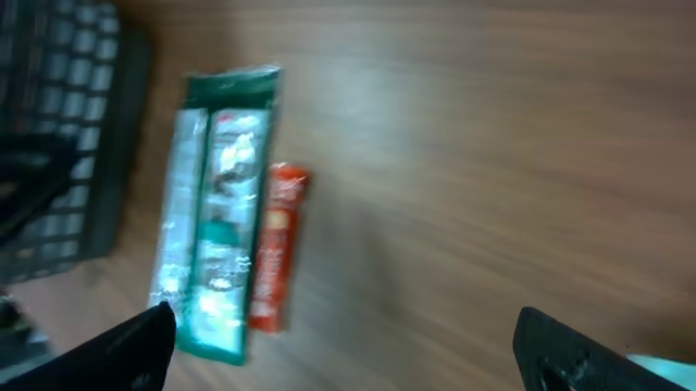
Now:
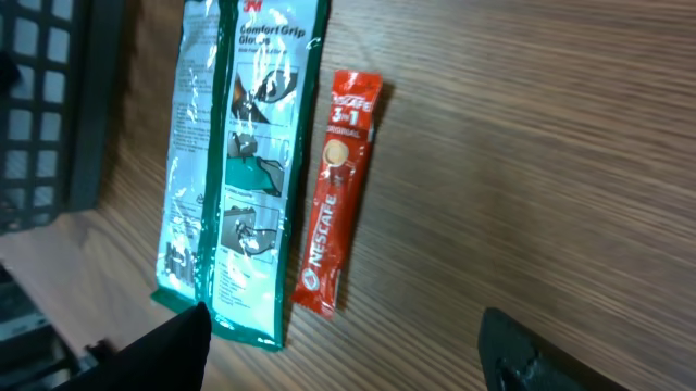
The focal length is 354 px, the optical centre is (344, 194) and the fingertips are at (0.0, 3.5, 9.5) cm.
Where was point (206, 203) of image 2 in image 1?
[191, 254]
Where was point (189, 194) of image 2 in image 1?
[179, 247]
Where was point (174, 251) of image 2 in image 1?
[166, 291]
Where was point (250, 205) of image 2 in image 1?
[222, 255]
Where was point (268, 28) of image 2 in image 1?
[234, 133]
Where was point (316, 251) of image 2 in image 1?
[268, 288]
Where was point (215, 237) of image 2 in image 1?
[198, 279]
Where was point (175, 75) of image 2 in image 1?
[170, 160]
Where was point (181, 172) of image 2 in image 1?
[173, 230]
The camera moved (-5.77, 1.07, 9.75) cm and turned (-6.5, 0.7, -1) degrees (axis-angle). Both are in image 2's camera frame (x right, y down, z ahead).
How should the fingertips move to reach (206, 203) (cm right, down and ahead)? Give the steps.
Match in image 1: (191, 254)
Lens distortion: small
Corrected for the turn = (191, 254) rotated by (6.5, -0.7, 1) degrees = (187, 211)
Disparity in x = 187 - 206 = -19 px
Pixels from centre = 187 - 344 = -157 px
Depth = (focal length × move right - pixels from centre × move ahead) / disparity = (354 × (-5.77) - (-157) × 9.75) / (-19) = (-2042.58 - (-1530.75)) / (-19) = -511.83 / (-19) = 26.9 cm
Right of the camera = (x - centre x) × depth / focal length = (206 - 344) × 26.9 / 354 = -10.5 cm
Down from the camera = (y - centre y) × depth / focal length = (203 - 194) × 26.9 / 354 = 0.7 cm
From the fingertips = (right, down, depth) - fingertips = (-10.5, 0.7, 26.9) - (0.0, 3.5, 9.5) = (-10.5, -2.8, 17.4) cm
Would closing now pinch that exact spot? no
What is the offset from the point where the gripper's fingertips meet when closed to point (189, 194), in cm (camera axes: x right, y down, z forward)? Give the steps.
Match in image 1: (179, 247)
Lens distortion: small, but the parallax is too slight for a reliable depth
Depth by eye ≈ 28.0 cm
Right of the camera = (x - centre x) × depth / focal length = (189 - 344) × 28.0 / 354 = -12.3 cm
Down from the camera = (y - centre y) × depth / focal length = (194 - 194) × 28.0 / 354 = 0.0 cm
From the fingertips = (right, down, depth) - fingertips = (-12.3, 0.0, 28.0) - (0.0, 3.5, 9.5) = (-12.3, -3.5, 18.5) cm
Would closing now pinch that exact spot? no
